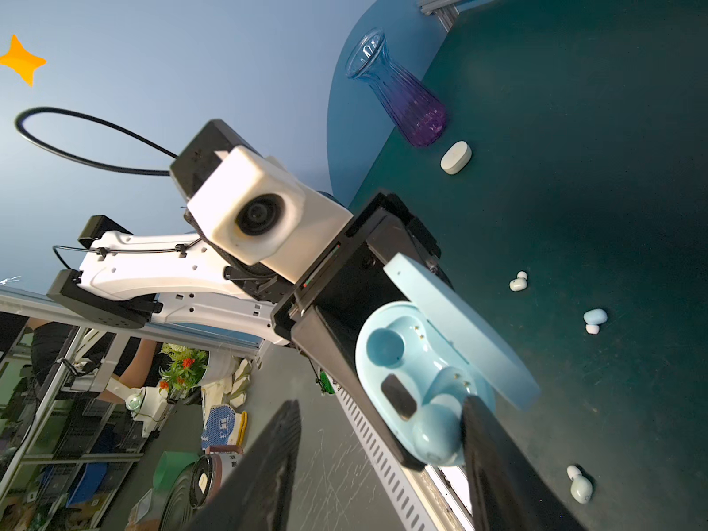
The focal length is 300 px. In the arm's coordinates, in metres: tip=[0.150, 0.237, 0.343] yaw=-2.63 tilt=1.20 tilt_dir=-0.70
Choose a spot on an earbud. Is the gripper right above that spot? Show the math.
Earbud: pixel (437, 436)
Where the gripper would land: (405, 423)
Gap right in the image ≈ 0.013 m
Gap up in the image ≈ -0.004 m
Image right, in the arm's axes = (cos(yaw), sin(yaw)) = (cos(-2.63), sin(-2.63)) = (-0.872, -0.490)
Image up, in the arm's axes = (-sin(yaw), cos(yaw)) = (0.490, -0.872)
Move = gap right × image right + gap up × image up = 0.013 × (-0.872, -0.490) + (-0.004) × (0.490, -0.872) = (-0.013, -0.003) m
Target = tip + move = (0.150, 0.237) + (-0.013, -0.003) = (0.137, 0.234) m
Length of the move = √((-0.013)² + (-0.003)²) = 0.013 m
Lined up (within 0.02 m)? 0.013 < 0.02, so yes
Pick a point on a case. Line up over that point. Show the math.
Case: pixel (385, 349)
Where the gripper would land: (405, 423)
Gap right in the image ≈ -0.005 m
Gap up in the image ≈ 0.024 m
Image right, in the arm's axes = (cos(yaw), sin(yaw)) = (cos(-2.63), sin(-2.63)) = (-0.872, -0.490)
Image up, in the arm's axes = (-sin(yaw), cos(yaw)) = (0.490, -0.872)
Move = gap right × image right + gap up × image up = -0.005 × (-0.872, -0.490) + 0.024 × (0.490, -0.872) = (0.016, -0.018) m
Target = tip + move = (0.150, 0.237) + (0.016, -0.018) = (0.166, 0.219) m
Length of the move = √(0.016² + (-0.018)²) = 0.024 m
Lined up before the move (within 0.02 m)? 0.024 ≥ 0.02, so no
